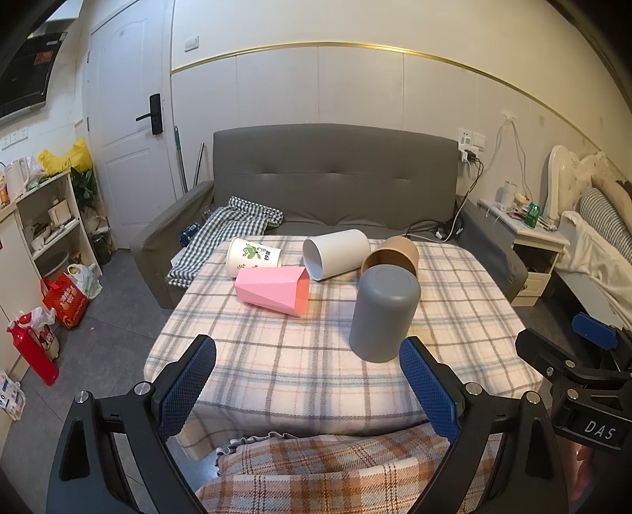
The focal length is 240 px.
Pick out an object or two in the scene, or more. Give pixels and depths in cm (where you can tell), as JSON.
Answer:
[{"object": "pink faceted cup", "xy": [273, 290], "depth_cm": 31.3}, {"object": "white cup", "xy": [336, 253], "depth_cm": 37.7}, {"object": "printed paper cup", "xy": [252, 257], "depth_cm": 37.0}, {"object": "grey sofa", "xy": [336, 178], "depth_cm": 98.2}, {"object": "brown paper cup", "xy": [390, 253], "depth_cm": 34.4}, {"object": "checked cloth", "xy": [224, 233]}]

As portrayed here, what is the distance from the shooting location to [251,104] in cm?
94.1

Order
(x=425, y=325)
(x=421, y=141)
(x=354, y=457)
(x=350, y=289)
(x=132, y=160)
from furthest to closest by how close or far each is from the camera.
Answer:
(x=132, y=160) > (x=421, y=141) > (x=350, y=289) > (x=425, y=325) > (x=354, y=457)

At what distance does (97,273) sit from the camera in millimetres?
1257

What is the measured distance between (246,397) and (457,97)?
135.3cm

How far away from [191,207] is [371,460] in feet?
3.52

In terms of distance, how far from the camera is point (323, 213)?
3.459 feet

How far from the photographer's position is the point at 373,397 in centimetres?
22.9

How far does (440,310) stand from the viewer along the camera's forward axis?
1.105 ft

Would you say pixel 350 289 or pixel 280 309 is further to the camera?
pixel 350 289

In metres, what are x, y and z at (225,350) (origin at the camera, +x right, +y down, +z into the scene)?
(-0.102, 0.101, 0.283)

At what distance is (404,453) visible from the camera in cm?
16.2

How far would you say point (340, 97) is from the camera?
886 millimetres

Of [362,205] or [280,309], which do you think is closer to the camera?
[280,309]

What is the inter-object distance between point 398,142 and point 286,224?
0.61 metres

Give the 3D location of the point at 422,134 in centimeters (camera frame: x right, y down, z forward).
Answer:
(50.9, -59.8, 85.6)

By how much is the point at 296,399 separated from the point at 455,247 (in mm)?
499

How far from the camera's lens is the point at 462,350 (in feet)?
0.88
